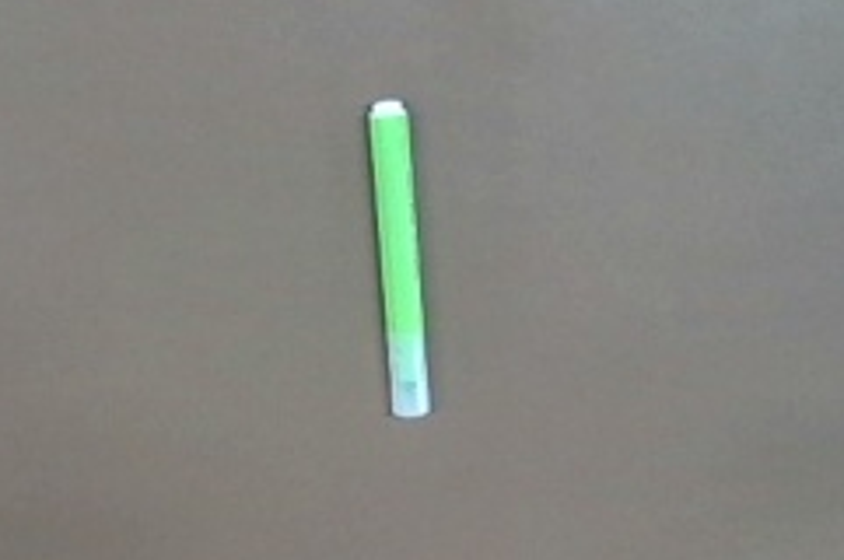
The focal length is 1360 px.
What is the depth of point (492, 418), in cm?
58.5
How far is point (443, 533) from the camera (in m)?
0.59
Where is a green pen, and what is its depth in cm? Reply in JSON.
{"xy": [397, 260], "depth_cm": 56.7}
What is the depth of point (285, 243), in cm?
57.2
